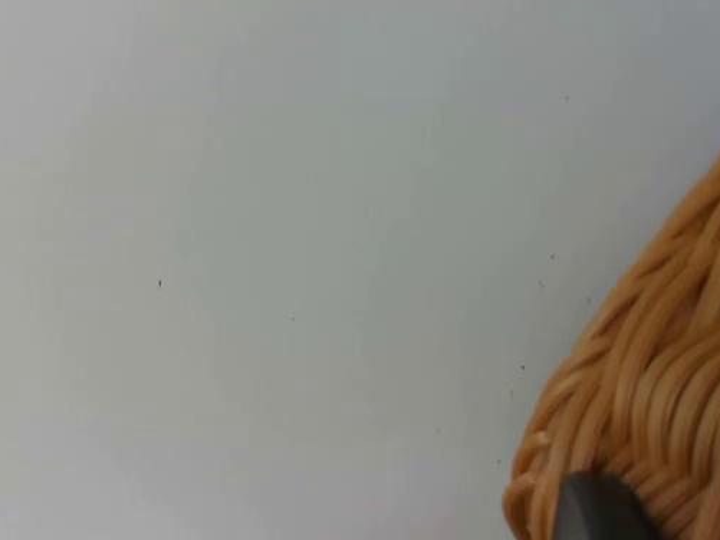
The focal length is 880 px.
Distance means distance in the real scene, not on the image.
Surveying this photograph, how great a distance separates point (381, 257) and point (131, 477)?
8.5 cm

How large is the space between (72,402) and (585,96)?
17.4 cm

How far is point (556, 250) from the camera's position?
10.50 inches

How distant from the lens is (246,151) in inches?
8.64

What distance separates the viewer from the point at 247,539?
21.7 centimetres

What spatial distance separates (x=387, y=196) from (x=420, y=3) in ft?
0.180

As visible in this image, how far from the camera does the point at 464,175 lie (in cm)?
25.1

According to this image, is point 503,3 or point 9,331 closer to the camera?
point 9,331

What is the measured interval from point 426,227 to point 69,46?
0.102 metres

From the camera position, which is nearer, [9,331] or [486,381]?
[9,331]

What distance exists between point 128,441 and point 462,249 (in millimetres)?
105

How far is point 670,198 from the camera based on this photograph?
0.289 meters

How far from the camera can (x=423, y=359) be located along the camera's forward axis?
0.796 ft

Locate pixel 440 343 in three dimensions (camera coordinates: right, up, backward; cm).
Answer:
(2.2, -2.1, -24.5)

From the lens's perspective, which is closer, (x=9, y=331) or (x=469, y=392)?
(x=9, y=331)

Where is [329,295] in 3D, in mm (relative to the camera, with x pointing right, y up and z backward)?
(-8, -7, -230)

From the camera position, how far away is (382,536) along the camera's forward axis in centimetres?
23.5

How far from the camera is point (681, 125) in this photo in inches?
11.45

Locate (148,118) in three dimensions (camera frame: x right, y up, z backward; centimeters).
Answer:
(-5.0, 3.6, -20.8)

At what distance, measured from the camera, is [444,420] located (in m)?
0.245
